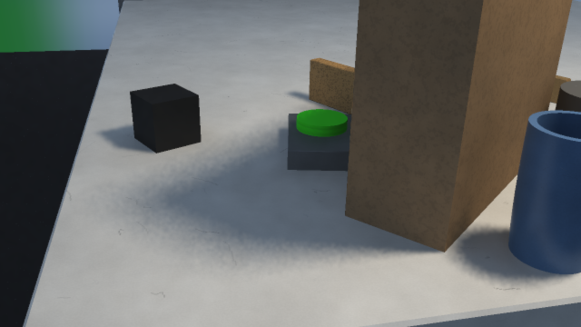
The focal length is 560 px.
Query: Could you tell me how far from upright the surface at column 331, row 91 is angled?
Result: 0°
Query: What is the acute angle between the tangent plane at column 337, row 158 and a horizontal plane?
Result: 90°
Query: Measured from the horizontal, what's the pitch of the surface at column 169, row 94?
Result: 0°
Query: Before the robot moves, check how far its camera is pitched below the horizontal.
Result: 24°
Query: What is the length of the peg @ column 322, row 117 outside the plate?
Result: 0.8 centimetres
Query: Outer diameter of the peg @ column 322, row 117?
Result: 3.9 centimetres
